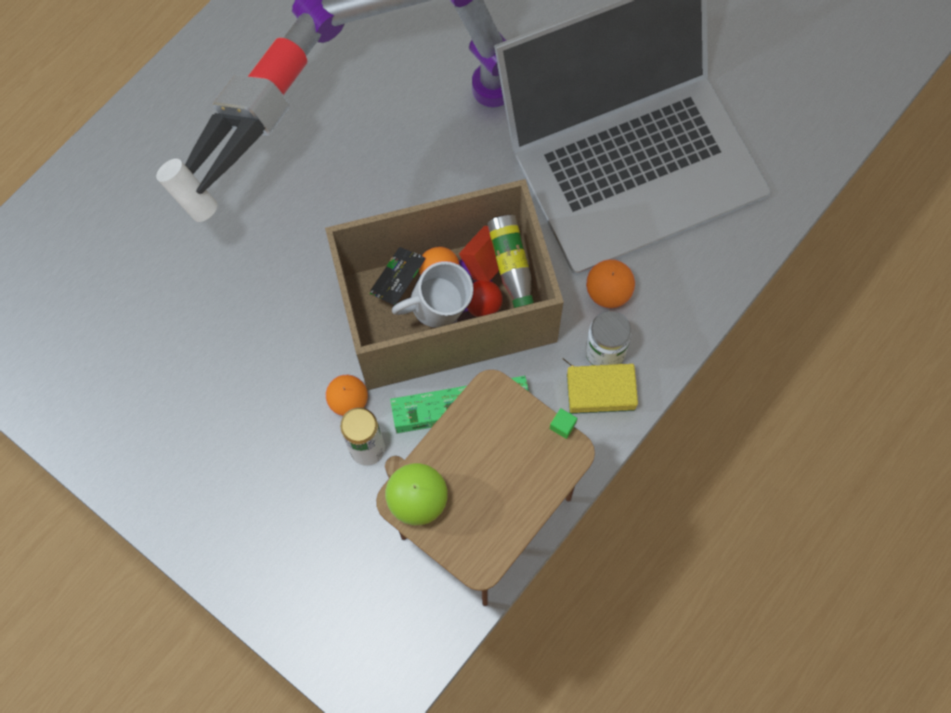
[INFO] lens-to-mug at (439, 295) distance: 1.85 m
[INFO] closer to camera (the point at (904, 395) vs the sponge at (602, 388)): the sponge at (602, 388)
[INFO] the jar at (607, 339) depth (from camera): 1.84 m
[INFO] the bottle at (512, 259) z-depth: 1.83 m
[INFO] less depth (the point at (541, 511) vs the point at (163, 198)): the point at (541, 511)
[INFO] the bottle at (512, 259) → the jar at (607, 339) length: 0.18 m
